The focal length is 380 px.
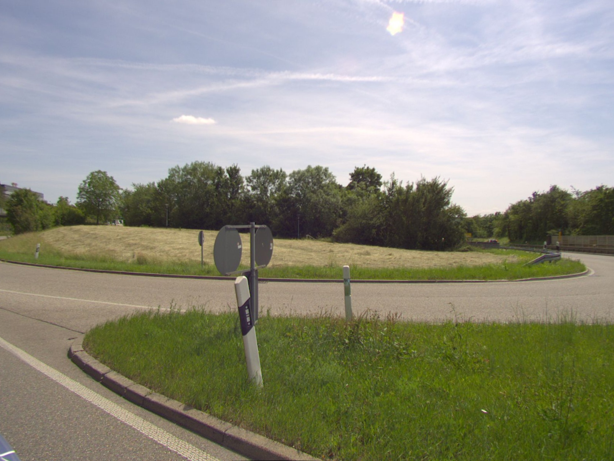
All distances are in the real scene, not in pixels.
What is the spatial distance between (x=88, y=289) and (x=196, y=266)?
19.4 feet

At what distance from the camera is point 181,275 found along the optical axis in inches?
545

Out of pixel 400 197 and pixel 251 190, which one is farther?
pixel 251 190

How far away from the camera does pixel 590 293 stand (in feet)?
36.7

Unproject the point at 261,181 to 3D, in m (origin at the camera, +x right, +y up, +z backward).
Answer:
(-7.10, 7.39, -58.48)

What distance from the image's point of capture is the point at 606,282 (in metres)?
14.3

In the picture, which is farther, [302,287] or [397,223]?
[397,223]

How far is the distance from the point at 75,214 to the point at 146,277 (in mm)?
68241

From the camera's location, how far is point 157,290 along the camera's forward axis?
10448mm

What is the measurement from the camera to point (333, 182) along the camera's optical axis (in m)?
53.8

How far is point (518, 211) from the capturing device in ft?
264

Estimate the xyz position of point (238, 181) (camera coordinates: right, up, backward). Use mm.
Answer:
(-11058, 7688, -60475)

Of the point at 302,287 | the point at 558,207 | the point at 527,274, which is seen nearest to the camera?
the point at 302,287

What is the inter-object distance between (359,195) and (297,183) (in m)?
8.46

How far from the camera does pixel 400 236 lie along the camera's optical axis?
137 ft

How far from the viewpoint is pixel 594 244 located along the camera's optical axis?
4829 centimetres

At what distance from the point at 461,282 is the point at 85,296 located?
11.5 metres

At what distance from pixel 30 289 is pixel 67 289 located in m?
1.25

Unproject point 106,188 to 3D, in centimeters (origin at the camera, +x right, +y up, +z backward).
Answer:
(-3767, 771, -6952)

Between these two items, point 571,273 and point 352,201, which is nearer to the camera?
point 571,273

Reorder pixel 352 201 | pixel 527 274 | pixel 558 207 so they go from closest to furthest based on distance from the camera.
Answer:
1. pixel 527 274
2. pixel 352 201
3. pixel 558 207

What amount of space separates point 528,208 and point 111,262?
254 feet

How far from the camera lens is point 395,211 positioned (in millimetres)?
42187
